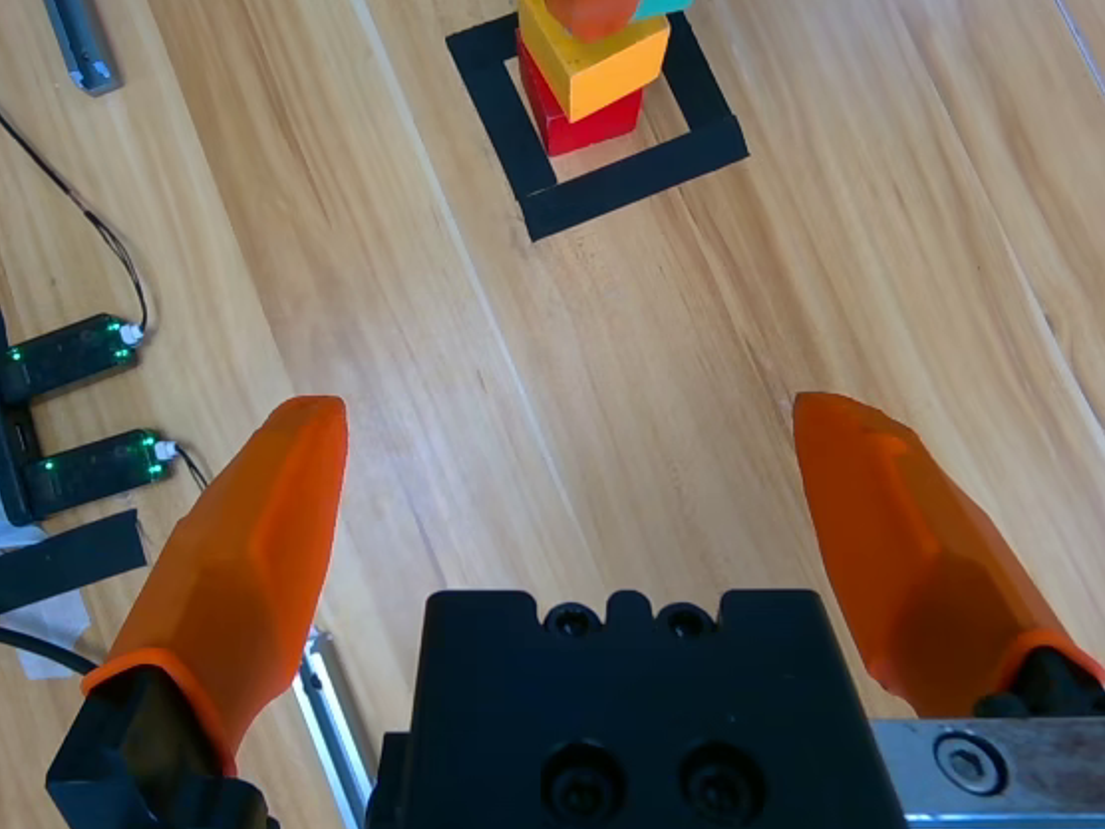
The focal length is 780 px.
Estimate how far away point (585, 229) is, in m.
0.34
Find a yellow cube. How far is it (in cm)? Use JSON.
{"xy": [587, 74], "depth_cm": 26.6}
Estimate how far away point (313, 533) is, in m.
0.12
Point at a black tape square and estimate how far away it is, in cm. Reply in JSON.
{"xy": [551, 203], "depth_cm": 33.9}
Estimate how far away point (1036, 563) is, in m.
0.32
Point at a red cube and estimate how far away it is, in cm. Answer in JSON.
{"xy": [613, 122], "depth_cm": 32.5}
